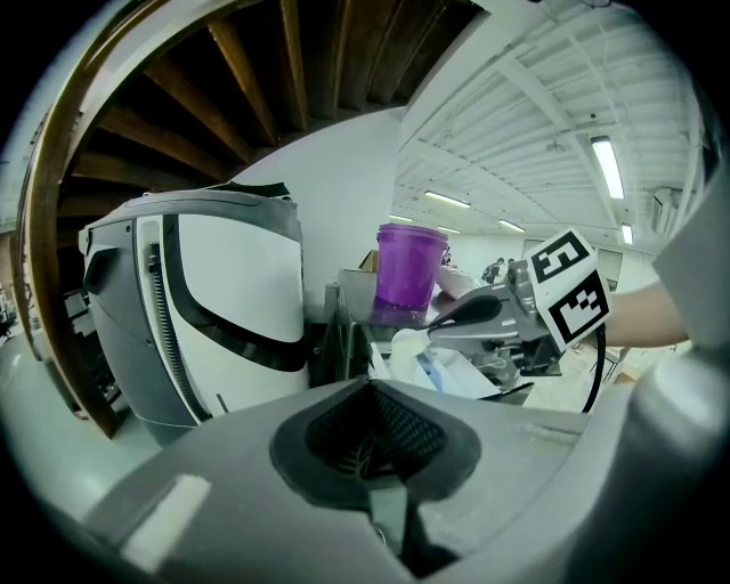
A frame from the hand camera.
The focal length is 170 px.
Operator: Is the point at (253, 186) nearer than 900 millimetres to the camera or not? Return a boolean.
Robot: true
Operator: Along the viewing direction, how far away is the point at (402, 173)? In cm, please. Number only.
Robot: 285.1
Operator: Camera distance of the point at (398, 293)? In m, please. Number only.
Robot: 0.365
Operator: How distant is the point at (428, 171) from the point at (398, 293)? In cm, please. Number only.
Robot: 327.5
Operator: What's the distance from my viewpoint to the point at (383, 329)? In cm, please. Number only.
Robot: 27.0
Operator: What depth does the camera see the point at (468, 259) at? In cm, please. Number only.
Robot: 518.6
